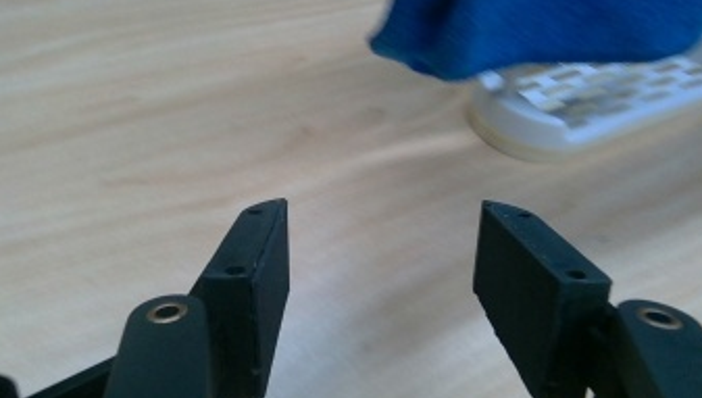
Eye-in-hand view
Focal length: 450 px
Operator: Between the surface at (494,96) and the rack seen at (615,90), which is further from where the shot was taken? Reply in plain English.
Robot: In this photo, of the rack seen at (615,90) and the surface at (494,96), the more distant one is the rack seen at (615,90).
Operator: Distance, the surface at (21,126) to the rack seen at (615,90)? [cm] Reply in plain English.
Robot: In the real scene, the surface at (21,126) and the rack seen at (615,90) are separated by 31.1 cm, point to point.
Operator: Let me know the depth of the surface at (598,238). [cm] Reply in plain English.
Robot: Seen from the camera, the surface at (598,238) lies at a depth of 19.9 cm.
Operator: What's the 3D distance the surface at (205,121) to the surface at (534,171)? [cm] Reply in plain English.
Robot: The segment joining the surface at (205,121) and the surface at (534,171) has a length of 16.6 cm.
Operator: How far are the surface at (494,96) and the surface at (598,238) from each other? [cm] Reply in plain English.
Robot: The distance separating the surface at (494,96) and the surface at (598,238) is roughly 8.0 cm.
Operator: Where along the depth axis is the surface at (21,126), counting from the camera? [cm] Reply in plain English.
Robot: The surface at (21,126) sits 21.8 cm from the camera.
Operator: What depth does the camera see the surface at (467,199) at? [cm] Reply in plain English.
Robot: The z-distance from the camera to the surface at (467,199) is 20.8 cm.
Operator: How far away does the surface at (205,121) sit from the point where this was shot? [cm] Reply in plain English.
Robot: The distance between the camera and the surface at (205,121) comes out to 23.0 cm.
